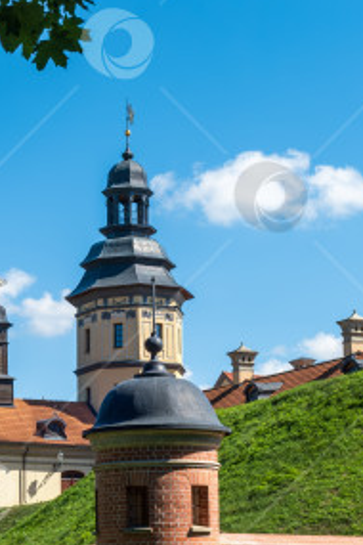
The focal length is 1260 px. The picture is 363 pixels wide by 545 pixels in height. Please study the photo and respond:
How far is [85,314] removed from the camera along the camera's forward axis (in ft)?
196

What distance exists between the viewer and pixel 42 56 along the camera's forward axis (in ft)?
23.5

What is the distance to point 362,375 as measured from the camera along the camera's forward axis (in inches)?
1247

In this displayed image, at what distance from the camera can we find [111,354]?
58457mm

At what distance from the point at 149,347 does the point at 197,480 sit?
6.98 feet

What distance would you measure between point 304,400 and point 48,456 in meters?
23.1

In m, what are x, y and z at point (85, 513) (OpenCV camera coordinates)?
(-2.56, 6.41, 33.19)

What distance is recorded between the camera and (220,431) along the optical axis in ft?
48.9

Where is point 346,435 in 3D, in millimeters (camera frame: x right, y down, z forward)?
(3671, 3621, 28242)

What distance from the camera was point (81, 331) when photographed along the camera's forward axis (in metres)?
60.2

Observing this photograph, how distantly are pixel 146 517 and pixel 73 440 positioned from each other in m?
40.3

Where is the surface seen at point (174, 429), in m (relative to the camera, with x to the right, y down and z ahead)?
(-0.08, 1.82, 14.62)

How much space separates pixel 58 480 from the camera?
175ft

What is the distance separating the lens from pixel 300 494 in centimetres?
2568

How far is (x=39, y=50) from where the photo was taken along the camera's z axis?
7161mm
